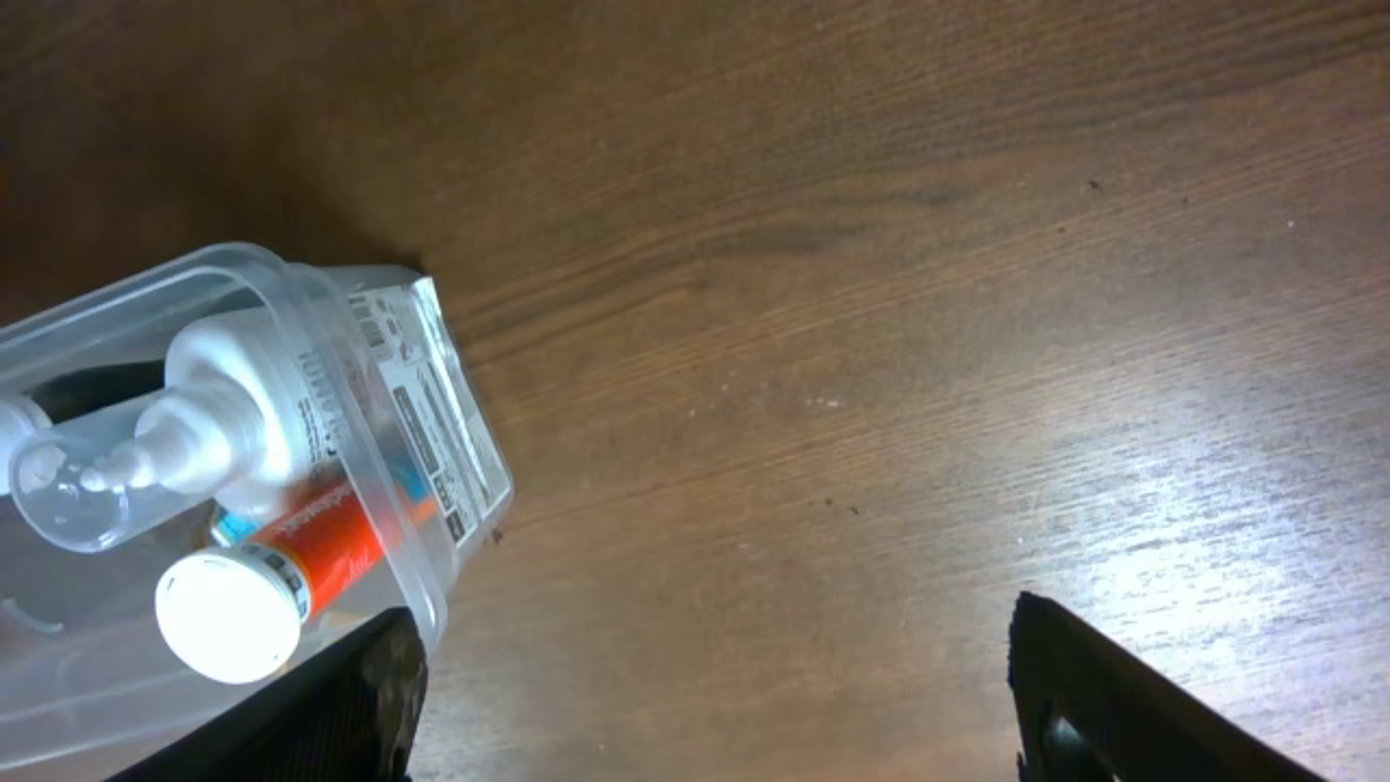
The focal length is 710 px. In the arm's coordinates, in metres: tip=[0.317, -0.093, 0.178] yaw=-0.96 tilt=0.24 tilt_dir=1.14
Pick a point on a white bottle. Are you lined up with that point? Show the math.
White bottle: at (233, 442)
Spot straight below the gripper: (749, 371)
Gap right in the image ≈ -0.133 m
Gap up in the image ≈ -0.001 m
Image right, in the arm's axes = (cos(yaw), sin(yaw)) = (cos(-0.96), sin(-0.96)) = (0.574, -0.819)
Image up, in the arm's axes = (-sin(yaw), cos(yaw)) = (0.819, 0.574)
Move = gap right × image right + gap up × image up = -0.133 × (0.574, -0.819) + (-0.001) × (0.819, 0.574) = (-0.077, 0.108) m
Target = tip + move = (0.317, -0.093) + (-0.077, 0.108) = (0.240, 0.015) m
Distance to move = √((-0.077)² + 0.108²) = 0.133 m
Lined up (within 0.02 m)? 0.133 ≥ 0.02, so no
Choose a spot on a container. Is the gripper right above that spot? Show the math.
Container: at (103, 694)
Spot straight below the gripper: (749, 371)
Gap right in the image ≈ -0.333 m
Gap up in the image ≈ -0.184 m
Image right, in the arm's axes = (cos(yaw), sin(yaw)) = (cos(-0.96), sin(-0.96)) = (0.574, -0.819)
Image up, in the arm's axes = (-sin(yaw), cos(yaw)) = (0.819, 0.574)
Move = gap right × image right + gap up × image up = -0.333 × (0.574, -0.819) + (-0.184) × (0.819, 0.574) = (-0.342, 0.167) m
Target = tip + move = (0.317, -0.093) + (-0.342, 0.167) = (-0.025, 0.074) m
Distance to move = √((-0.342)² + 0.167²) = 0.381 m
Lined up (within 0.02 m)? 0.381 ≥ 0.02, so no
